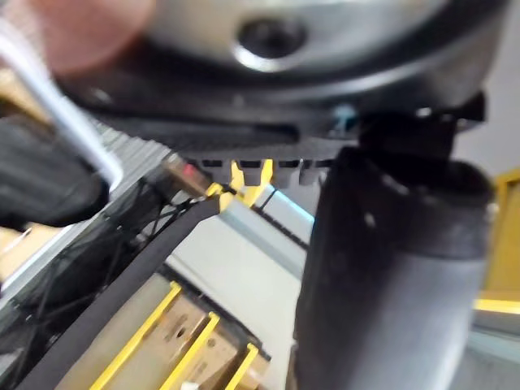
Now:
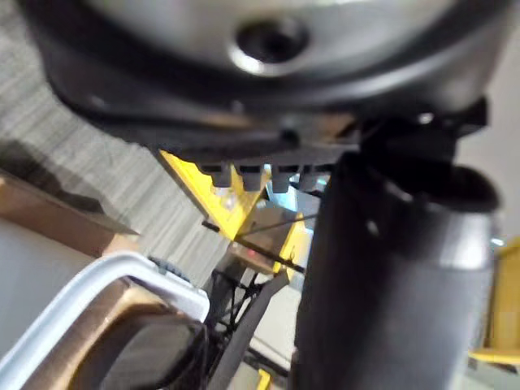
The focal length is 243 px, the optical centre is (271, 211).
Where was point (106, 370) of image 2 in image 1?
out of view
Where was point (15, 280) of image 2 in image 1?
out of view
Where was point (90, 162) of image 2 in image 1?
out of view
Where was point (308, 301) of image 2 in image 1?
on the gripper
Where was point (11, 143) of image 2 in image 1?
out of view
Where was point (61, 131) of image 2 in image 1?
out of view
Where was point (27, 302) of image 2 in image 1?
out of view
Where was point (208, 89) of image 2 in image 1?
moved
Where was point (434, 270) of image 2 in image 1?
moved
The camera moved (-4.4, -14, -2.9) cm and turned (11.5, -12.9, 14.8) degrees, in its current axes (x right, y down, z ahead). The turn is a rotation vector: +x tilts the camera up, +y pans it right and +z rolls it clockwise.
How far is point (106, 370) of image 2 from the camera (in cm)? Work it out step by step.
Match in image 1: out of view, so can't triangulate
Depth: about 31.3 cm
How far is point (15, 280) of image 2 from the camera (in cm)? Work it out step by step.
Match in image 1: out of view, so can't triangulate
Depth: about 33.1 cm
